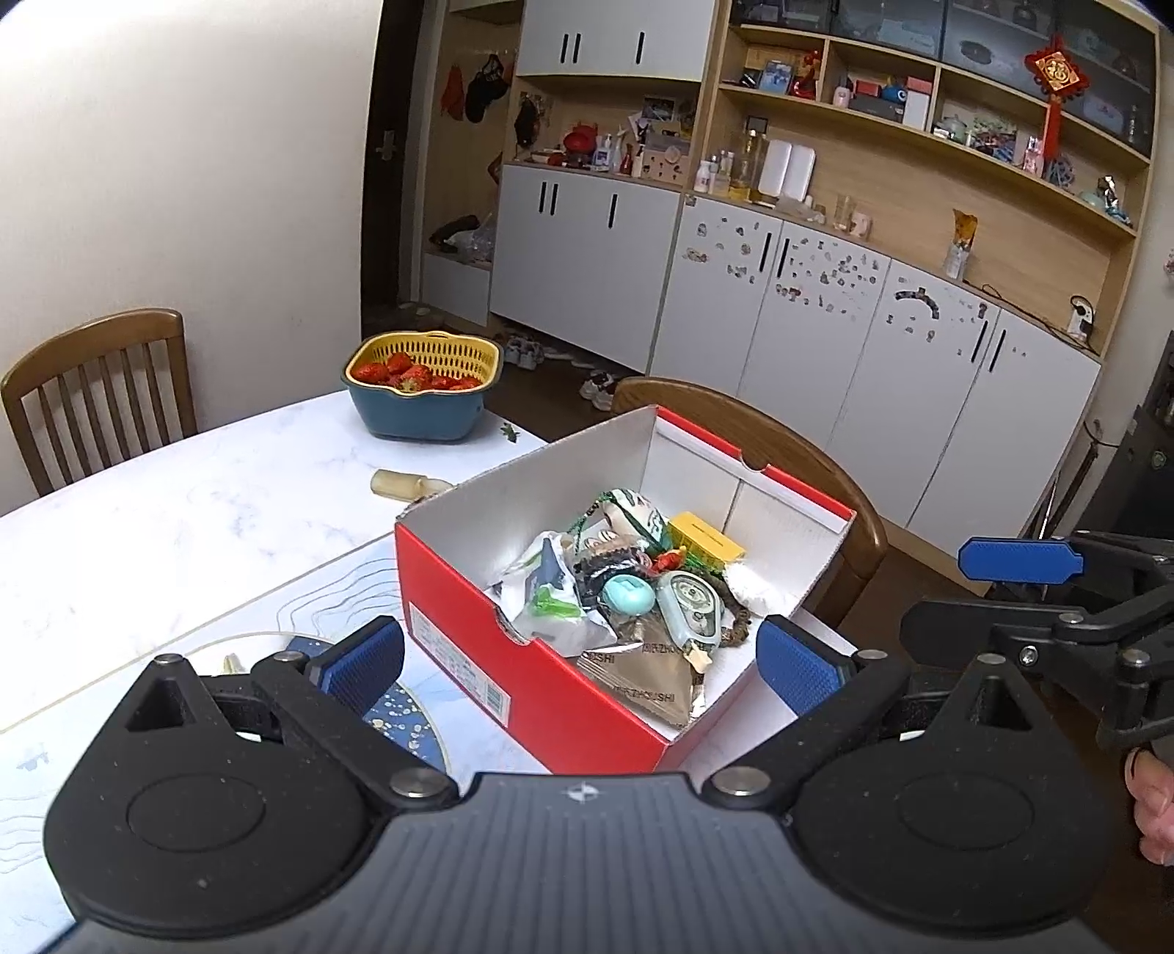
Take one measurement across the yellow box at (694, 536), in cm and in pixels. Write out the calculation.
Real size ≈ 6.7 cm
Opposite edges: (670, 521), (732, 561)
Size in the image = sqrt((732 - 670)^2 + (561 - 521)^2) = 74 px
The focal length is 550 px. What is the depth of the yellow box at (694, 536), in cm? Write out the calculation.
Depth = focal length * real size / size in the image = 550 * 6.7 / 74 = 49.8 cm
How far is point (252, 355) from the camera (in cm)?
116.0
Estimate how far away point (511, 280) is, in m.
2.60
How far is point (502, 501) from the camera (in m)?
0.40
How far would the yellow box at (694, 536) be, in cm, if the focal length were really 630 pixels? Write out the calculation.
Depth = focal length * real size / size in the image = 630 * 6.7 / 74 = 57.0 cm
